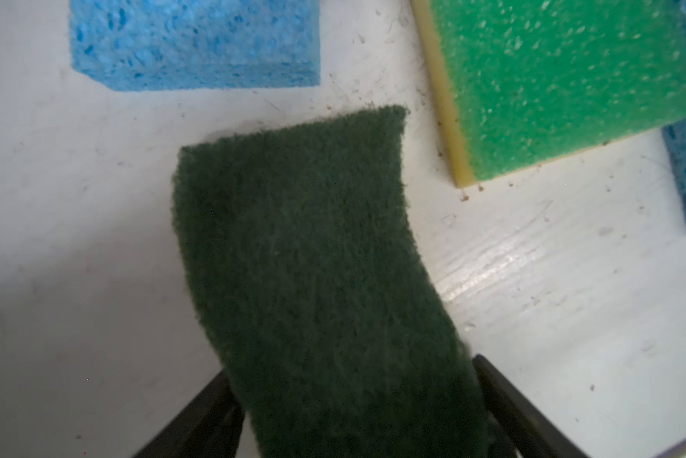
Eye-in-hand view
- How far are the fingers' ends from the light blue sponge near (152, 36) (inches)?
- 4.7 in.
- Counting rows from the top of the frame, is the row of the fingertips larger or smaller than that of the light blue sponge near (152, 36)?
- Larger.
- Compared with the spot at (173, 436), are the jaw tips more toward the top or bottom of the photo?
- Top.
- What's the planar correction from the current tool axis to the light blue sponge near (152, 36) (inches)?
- 2.4 in left, 3.8 in up.
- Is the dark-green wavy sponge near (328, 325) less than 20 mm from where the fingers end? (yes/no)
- No.
